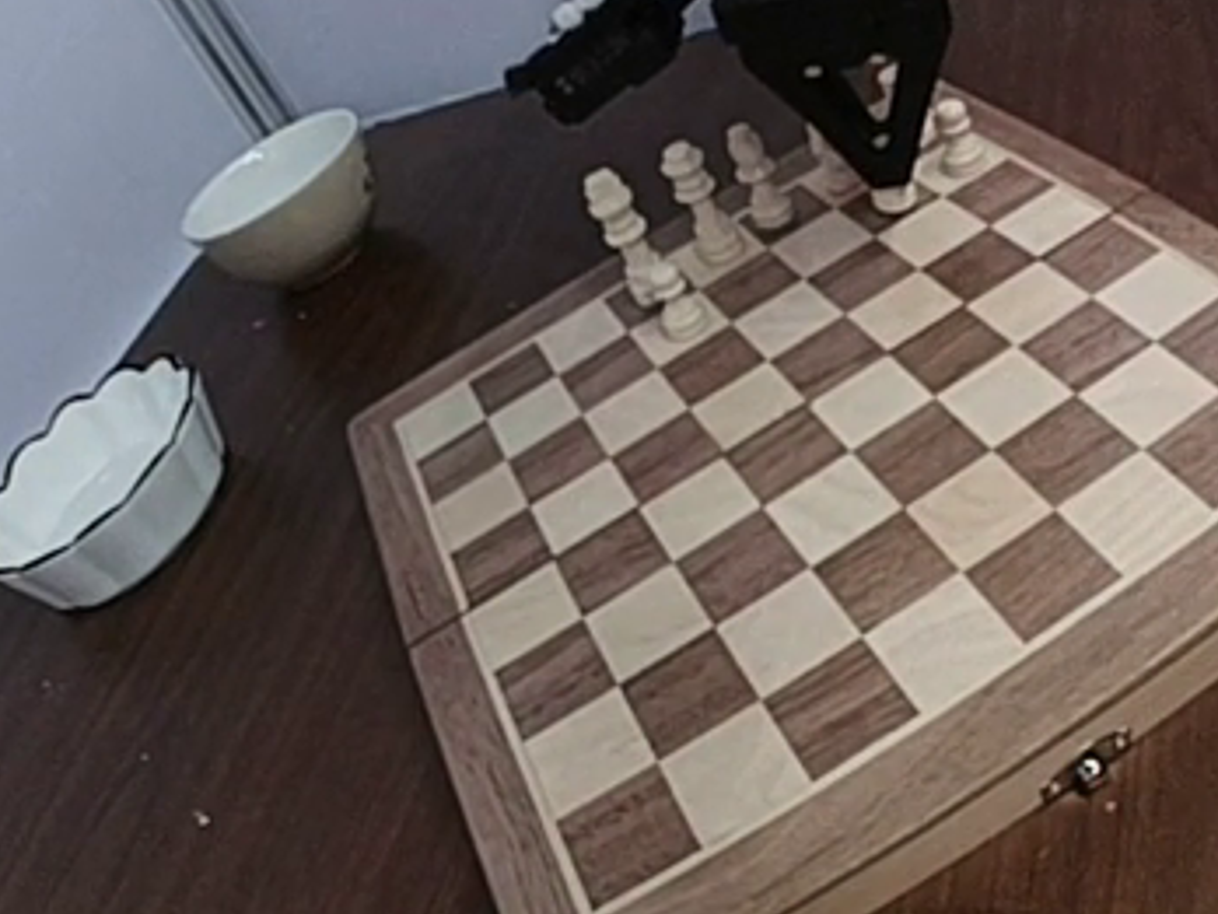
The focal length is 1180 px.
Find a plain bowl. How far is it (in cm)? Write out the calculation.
Location: (281, 215)
Edges: (219, 264), (364, 155)
Size in the image = √((364 - 219)² + (264 - 155)²) = 181 px
True size ≈ 9.8 cm
Distance = focal length × true size / size in the image = 1180 × 9.8 / 181 = 63.9 cm
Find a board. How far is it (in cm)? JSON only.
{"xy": [785, 600], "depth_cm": 31.2}
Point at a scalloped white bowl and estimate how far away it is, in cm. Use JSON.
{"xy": [124, 506], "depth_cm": 47.6}
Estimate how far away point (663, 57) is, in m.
0.366
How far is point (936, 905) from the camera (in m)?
0.259
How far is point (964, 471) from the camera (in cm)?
31.4
